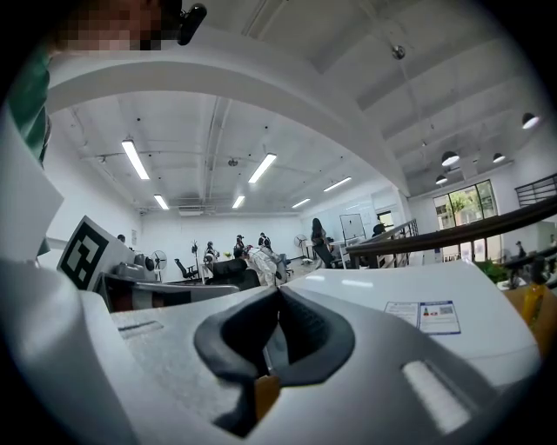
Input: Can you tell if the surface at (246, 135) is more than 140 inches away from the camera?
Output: Nope.
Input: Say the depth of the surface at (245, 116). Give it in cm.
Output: 222.7 centimetres.
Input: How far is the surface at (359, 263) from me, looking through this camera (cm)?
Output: 83.9 centimetres.
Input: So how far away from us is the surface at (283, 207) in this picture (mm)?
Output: 5852 millimetres.
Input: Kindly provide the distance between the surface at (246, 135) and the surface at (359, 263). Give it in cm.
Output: 323.5 centimetres.
